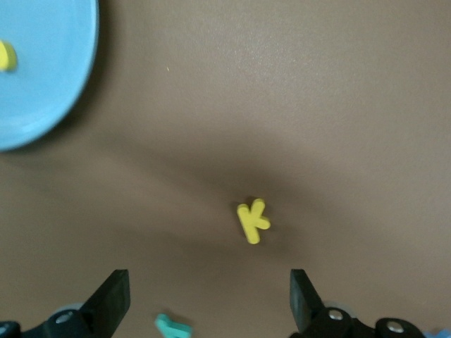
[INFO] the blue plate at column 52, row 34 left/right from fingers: 115 mm to the left
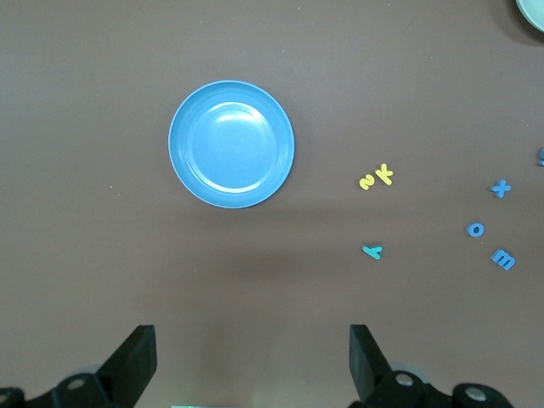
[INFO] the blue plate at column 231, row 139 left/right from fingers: 60 mm to the left
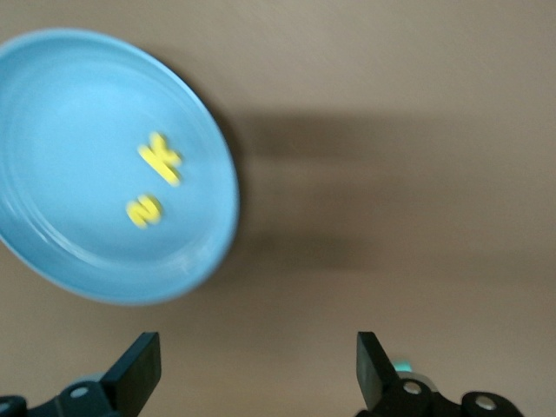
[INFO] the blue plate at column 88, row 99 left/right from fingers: 123 mm to the left
